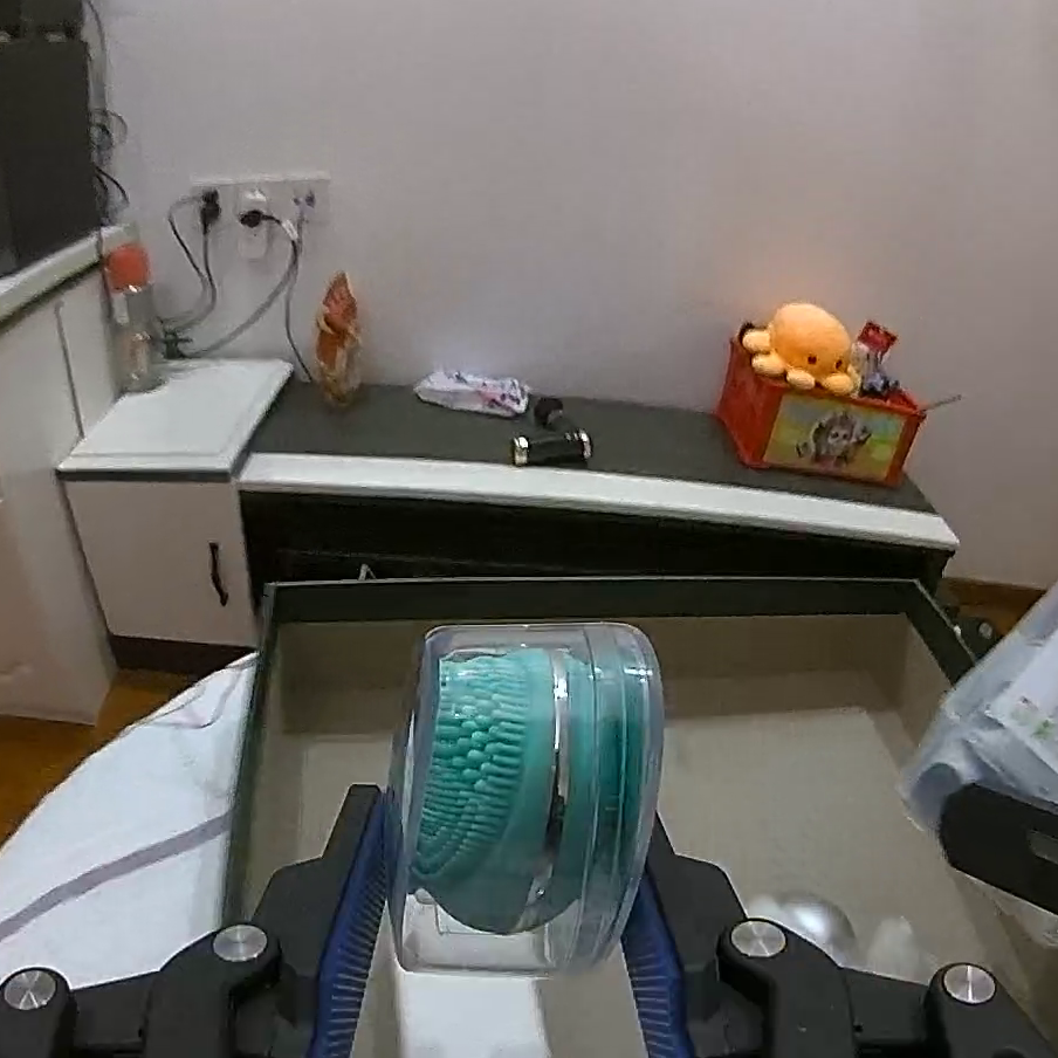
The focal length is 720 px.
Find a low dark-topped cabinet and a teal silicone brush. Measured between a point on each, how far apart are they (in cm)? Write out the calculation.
Low dark-topped cabinet: pixel (623, 458), depth: about 111.8 cm
Teal silicone brush: pixel (531, 783), depth: about 9.4 cm
Gap across the image: about 34.6 cm
Depth gap = 111.8 - 9.4 = 102.4 cm
Straight-line distance = sqrt(gap across the image^2 + depth gap^2) = sqrt(34.6^2 + 102.4^2) = 108.1 cm
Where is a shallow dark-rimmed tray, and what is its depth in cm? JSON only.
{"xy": [261, 739], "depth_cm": 22.1}
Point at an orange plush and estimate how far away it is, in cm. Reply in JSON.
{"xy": [808, 344], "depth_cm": 101.9}
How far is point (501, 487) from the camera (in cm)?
101.8
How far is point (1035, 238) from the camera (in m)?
1.011
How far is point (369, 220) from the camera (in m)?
1.086
